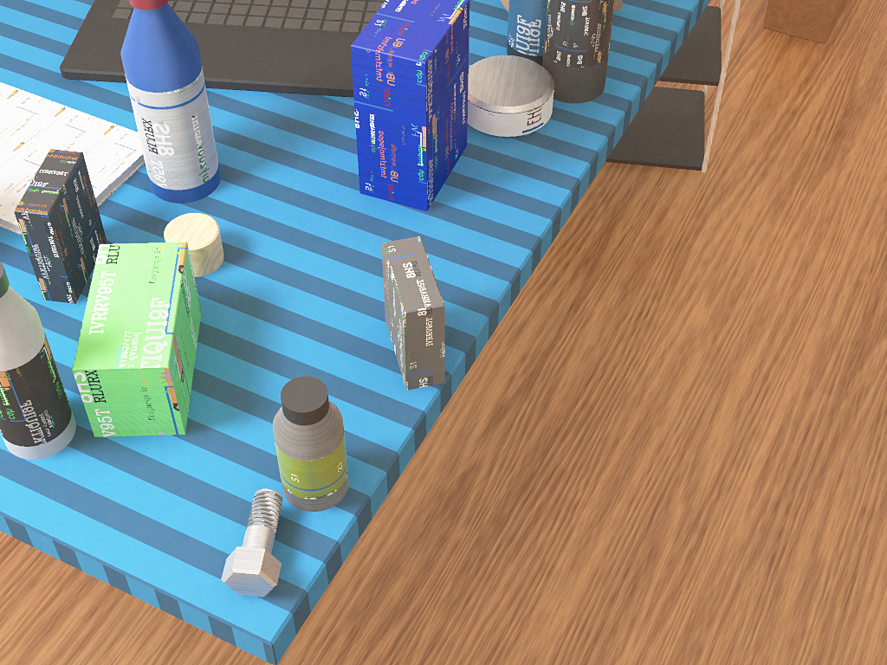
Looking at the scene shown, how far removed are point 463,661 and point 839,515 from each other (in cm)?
62.5

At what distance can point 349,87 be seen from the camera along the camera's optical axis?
1145 mm

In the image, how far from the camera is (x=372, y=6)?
123.3 cm

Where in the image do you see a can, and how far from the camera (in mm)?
[508, 96], 1098 mm

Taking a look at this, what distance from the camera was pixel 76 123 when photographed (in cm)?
111.0

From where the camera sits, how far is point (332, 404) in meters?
0.81

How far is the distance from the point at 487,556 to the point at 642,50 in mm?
889

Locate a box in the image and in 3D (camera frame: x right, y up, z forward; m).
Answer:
(414, 313), at (-0.020, 0.013, 0.855)

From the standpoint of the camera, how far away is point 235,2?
48.72 inches

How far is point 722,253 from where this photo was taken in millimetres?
2281

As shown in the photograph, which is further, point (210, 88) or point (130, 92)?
point (210, 88)

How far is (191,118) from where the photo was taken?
39.27 inches

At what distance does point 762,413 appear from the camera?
2027 millimetres

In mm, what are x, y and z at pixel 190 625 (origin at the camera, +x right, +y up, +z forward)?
(-360, -417, 1764)

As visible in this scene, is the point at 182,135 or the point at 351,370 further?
the point at 182,135

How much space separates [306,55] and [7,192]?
0.31 meters

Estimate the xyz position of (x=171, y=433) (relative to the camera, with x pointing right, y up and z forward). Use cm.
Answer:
(-19.3, -7.2, 88.4)

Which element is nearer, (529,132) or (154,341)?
(154,341)

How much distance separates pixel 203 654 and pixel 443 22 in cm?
108.4
